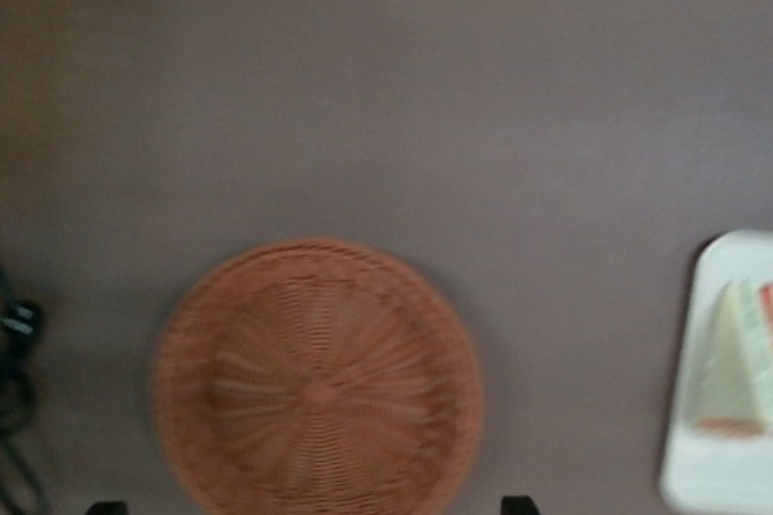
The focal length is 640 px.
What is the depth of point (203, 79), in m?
0.578
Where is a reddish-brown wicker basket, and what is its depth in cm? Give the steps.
Location: (319, 393)
Opposite edges: (158, 426), (480, 372)
Span in the image = sqrt((480 - 158)**2 + (426 - 372)**2) = 326 px
Real span ~ 29.2 cm
Distance = focal length * real span / span in the image = 640 * 29.2 / 326 = 57.3 cm
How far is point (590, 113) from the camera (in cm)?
56.2
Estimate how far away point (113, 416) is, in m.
0.627
